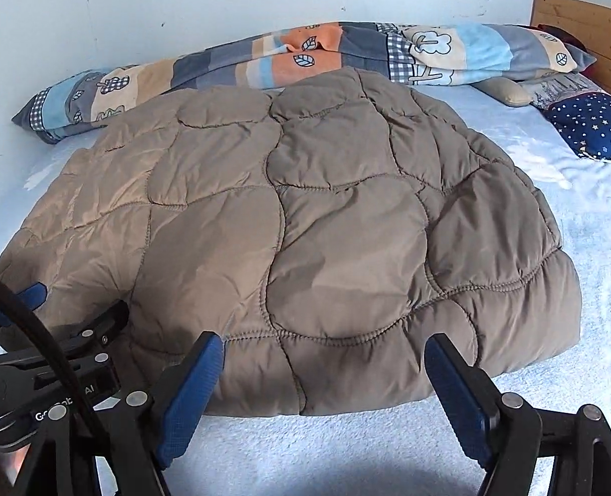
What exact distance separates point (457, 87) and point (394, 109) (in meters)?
0.623

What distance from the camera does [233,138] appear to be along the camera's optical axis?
23.3 cm

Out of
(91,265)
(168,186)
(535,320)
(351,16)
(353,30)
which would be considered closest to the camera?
(535,320)

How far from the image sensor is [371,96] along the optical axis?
260 millimetres

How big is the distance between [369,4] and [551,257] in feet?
3.900

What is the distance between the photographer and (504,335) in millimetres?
139

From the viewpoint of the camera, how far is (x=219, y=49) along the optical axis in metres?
0.697

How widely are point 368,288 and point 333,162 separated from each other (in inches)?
3.61

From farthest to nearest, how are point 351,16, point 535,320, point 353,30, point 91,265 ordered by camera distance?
1. point 351,16
2. point 353,30
3. point 91,265
4. point 535,320

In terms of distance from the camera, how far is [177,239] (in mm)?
177

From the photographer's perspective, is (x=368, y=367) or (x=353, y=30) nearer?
(x=368, y=367)

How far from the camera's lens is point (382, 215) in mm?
178

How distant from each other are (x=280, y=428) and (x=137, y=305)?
4.84 inches

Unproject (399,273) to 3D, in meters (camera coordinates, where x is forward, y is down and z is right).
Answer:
(0.165, 0.014, 0.052)

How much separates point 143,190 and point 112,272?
0.067 meters

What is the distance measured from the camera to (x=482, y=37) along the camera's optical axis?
54.4 cm

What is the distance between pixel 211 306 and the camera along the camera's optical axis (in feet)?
0.513

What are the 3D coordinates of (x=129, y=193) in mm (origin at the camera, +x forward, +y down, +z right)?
(206, -42, -136)

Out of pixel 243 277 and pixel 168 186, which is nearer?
pixel 243 277

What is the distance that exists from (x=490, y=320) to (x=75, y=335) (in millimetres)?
227

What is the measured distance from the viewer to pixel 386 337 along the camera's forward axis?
0.482 feet

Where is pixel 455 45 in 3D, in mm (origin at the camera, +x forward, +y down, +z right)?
(561, -497, 356)

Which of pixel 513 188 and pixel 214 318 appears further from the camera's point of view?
pixel 513 188
